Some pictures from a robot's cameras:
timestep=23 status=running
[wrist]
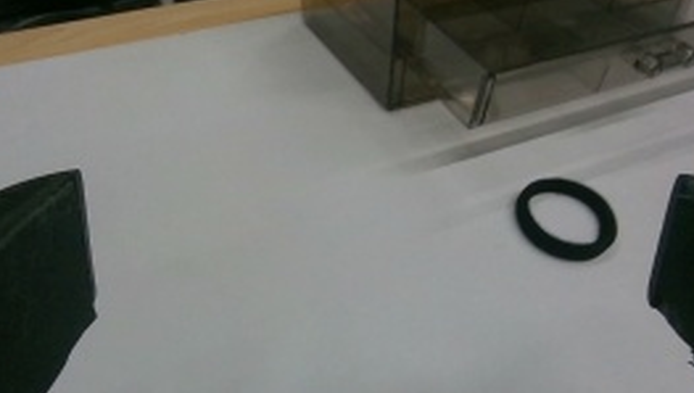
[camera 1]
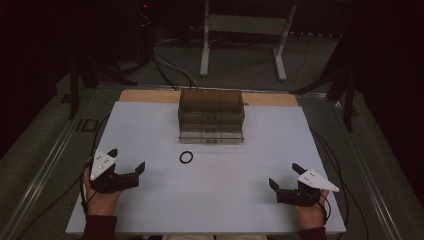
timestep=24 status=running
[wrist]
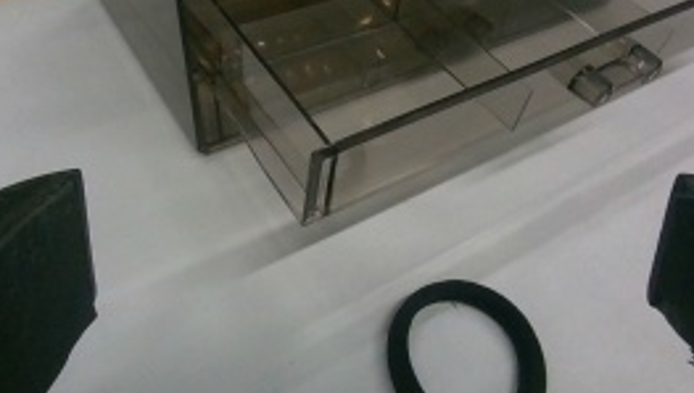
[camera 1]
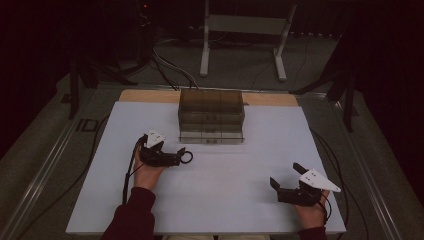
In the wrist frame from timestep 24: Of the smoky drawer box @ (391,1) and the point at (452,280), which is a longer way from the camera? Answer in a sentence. I'd go with the smoky drawer box @ (391,1).
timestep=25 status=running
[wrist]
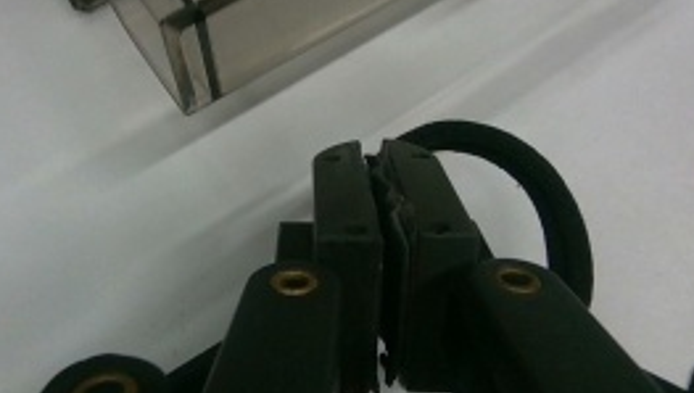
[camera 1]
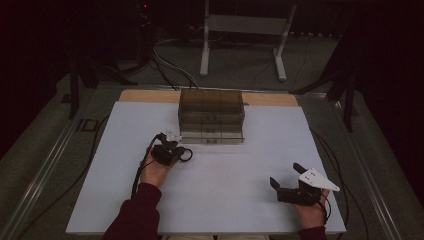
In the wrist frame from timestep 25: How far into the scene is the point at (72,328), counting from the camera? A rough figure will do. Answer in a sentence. The camera is 130 mm from the point at (72,328).
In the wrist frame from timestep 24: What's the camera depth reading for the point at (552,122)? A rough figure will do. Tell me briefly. Approximately 246 mm.
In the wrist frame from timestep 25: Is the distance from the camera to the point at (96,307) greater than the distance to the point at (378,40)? no
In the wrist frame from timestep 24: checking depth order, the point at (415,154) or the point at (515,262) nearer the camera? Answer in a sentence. I'd say the point at (415,154).
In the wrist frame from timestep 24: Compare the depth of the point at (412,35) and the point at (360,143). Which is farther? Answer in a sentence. The point at (412,35) is further.
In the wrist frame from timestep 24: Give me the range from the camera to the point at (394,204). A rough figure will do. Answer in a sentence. Its depth is about 210 mm.
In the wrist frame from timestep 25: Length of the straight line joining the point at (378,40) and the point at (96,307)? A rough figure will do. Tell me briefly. 104 mm
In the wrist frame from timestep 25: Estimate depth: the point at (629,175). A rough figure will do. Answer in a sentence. I'd say 155 mm.
